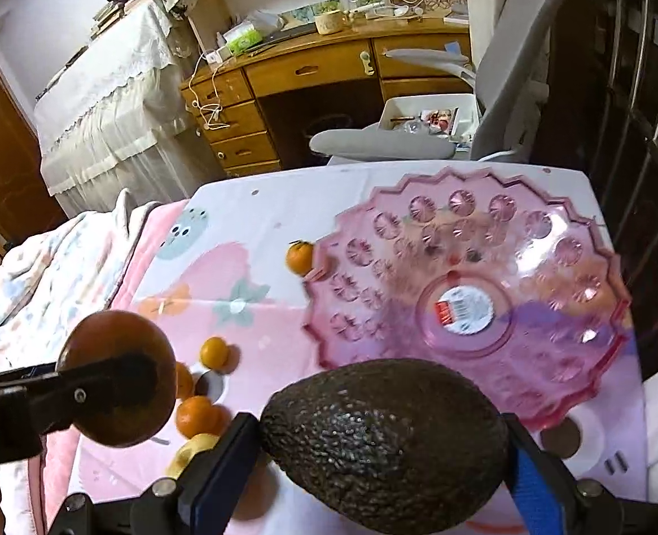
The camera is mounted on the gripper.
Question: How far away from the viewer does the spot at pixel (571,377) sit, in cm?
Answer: 19.0

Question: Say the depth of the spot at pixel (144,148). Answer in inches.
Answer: 55.8

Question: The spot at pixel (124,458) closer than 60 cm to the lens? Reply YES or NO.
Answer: YES

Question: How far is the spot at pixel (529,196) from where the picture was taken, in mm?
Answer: 310

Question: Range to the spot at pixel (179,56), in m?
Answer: 1.276

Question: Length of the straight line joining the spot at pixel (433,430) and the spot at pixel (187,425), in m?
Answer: 0.290

